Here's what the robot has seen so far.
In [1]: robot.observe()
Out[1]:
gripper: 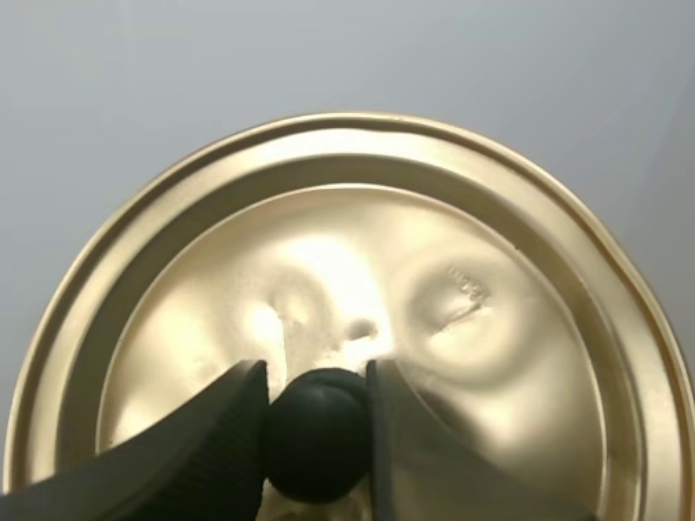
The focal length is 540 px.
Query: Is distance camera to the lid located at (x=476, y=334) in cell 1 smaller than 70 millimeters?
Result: No.
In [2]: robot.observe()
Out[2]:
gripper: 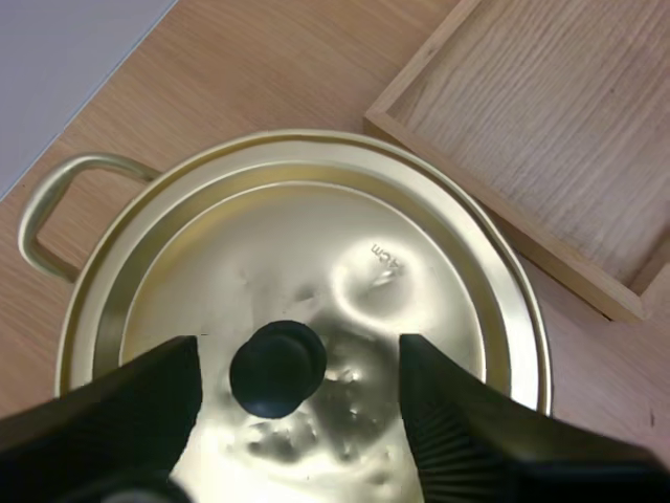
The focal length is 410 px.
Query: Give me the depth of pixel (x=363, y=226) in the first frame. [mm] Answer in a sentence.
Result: I'd say 145 millimeters.
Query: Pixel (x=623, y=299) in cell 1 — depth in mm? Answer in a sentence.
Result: Its depth is about 125 millimeters.
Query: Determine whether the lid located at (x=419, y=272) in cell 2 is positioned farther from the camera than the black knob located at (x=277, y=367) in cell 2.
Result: Yes.
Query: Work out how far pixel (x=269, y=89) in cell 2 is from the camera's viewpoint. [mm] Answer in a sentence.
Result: The depth is 236 millimeters.
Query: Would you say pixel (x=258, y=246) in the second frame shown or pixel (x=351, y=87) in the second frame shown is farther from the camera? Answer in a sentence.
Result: That's pixel (x=351, y=87) in the second frame shown.
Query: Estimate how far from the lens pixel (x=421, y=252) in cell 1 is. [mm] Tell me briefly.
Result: Close to 141 millimeters.
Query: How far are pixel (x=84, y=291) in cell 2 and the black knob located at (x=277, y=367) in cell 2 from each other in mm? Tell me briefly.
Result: 87 millimeters
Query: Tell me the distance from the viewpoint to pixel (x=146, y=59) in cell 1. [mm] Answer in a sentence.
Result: The depth is 377 millimeters.
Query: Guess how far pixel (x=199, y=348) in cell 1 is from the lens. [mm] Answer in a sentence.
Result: Pixel (x=199, y=348) in cell 1 sits about 143 millimeters away.
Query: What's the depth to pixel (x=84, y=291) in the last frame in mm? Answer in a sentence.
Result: The camera is 149 millimeters from pixel (x=84, y=291) in the last frame.
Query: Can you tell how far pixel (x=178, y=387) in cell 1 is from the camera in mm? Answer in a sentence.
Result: It's roughly 142 millimeters from the lens.
